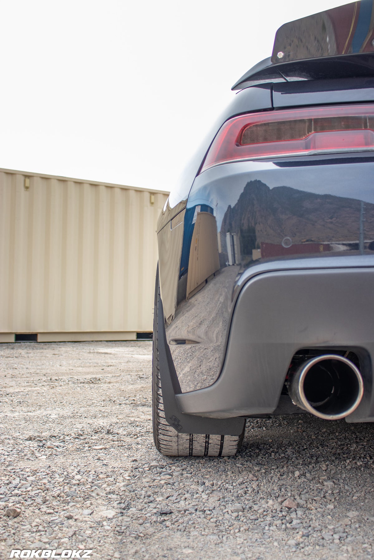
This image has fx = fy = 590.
Need the farther of the spot at pixel x=293, y=163 and the rear tire located at x=167, y=431 from the camera.
[1] the rear tire located at x=167, y=431
[2] the spot at pixel x=293, y=163
Answer: 1
How far away does the spot at pixel x=230, y=217 sit from the point where this was shot?
[1] 99 cm
[2] 47 cm
Answer: 1
please estimate depth for the spot at pixel x=290, y=191
[1] 30 cm
[2] 17 cm
[3] 97 cm
[4] 54 cm
Answer: 3
Need depth of the spot at pixel x=362, y=193 from the camera.
[1] 95 cm
[2] 150 cm
Answer: 1
